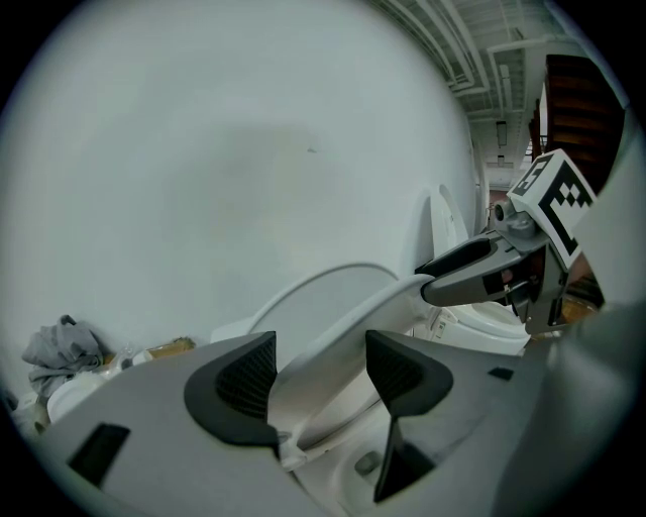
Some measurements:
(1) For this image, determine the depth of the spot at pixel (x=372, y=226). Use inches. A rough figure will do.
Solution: 20 inches.
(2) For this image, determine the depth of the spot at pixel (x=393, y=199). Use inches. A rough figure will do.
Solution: 21 inches.
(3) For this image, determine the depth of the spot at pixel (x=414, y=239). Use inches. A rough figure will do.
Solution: 27 inches.
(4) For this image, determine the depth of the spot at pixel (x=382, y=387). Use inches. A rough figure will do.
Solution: 3 inches.
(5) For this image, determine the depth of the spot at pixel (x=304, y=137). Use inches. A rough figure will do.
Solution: 13 inches.
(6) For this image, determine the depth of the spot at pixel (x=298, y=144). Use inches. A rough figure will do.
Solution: 13 inches.
